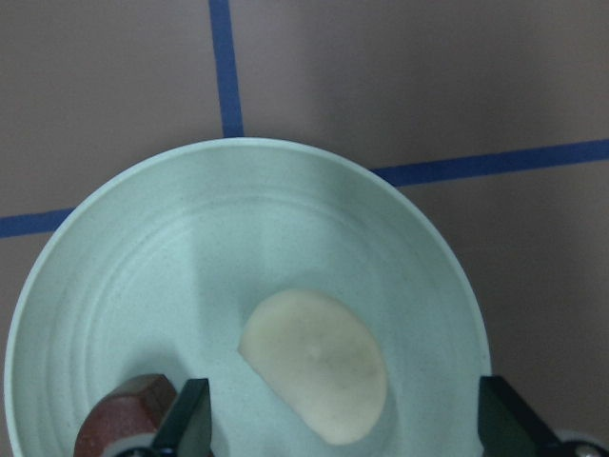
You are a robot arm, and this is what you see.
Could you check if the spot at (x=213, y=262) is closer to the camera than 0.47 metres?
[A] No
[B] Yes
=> [B]
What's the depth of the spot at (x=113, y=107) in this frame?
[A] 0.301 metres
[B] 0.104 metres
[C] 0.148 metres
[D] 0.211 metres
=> [D]
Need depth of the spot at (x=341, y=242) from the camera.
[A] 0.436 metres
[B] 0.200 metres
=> [B]
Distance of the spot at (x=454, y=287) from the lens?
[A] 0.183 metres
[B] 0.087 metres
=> [A]
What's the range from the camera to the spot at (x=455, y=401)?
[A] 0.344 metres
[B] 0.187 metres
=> [B]
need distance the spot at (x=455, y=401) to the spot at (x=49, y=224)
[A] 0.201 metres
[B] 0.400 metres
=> [A]
